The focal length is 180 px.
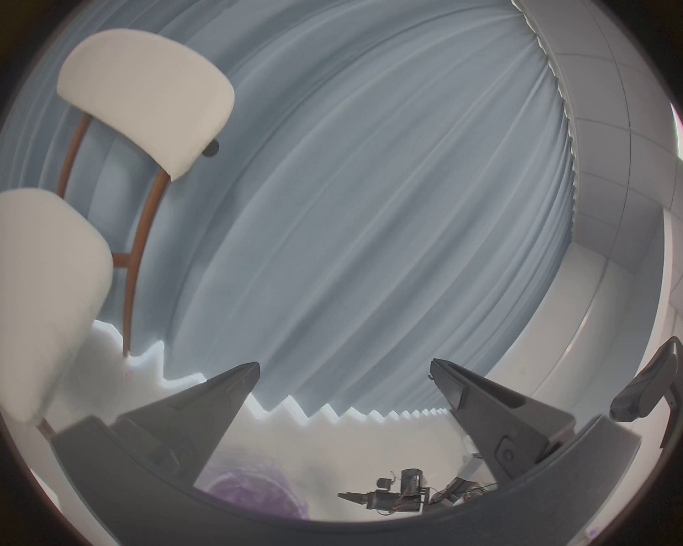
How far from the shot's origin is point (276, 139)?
0.30m

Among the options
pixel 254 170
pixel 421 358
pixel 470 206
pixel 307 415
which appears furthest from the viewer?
pixel 421 358

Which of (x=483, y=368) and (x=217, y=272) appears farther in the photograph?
(x=483, y=368)

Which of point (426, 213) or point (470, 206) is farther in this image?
point (470, 206)

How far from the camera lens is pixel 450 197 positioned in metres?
0.44

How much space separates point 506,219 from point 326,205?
74.8cm

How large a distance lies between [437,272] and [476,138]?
1.508 ft

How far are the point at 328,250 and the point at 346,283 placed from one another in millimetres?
145

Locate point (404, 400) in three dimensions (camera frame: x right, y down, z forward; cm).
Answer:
(40.2, 81.9, 100.2)

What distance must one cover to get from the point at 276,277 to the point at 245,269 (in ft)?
0.25

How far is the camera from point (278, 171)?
29.7 cm

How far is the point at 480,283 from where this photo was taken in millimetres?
667

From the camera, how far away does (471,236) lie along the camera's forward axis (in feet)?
1.78

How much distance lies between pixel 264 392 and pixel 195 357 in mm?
271

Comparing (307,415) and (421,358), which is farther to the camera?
(421,358)

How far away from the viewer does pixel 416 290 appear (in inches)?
23.23

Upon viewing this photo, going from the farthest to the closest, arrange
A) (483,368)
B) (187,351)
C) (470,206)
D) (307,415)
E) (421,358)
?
(483,368)
(421,358)
(307,415)
(470,206)
(187,351)

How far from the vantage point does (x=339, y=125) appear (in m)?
0.31

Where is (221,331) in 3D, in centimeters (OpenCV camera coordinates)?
(-34.6, 17.0, 46.0)

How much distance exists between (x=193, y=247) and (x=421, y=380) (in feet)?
3.95

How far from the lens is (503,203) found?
509 mm

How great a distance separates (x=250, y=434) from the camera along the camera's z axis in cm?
48.0

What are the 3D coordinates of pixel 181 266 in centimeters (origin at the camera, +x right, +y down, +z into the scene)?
(-38.4, -1.5, 35.5)
